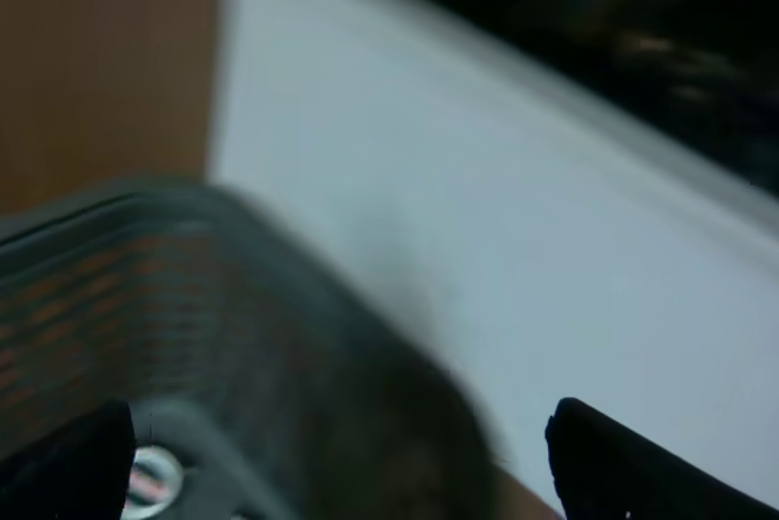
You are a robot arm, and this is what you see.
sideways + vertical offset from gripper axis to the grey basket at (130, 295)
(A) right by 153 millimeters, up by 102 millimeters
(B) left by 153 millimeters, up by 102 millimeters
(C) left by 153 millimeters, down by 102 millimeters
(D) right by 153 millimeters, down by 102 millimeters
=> C
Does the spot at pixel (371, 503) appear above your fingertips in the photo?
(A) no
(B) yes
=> A
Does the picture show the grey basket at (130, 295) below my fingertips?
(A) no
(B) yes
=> A
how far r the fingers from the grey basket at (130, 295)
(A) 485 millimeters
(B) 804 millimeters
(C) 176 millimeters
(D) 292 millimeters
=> D
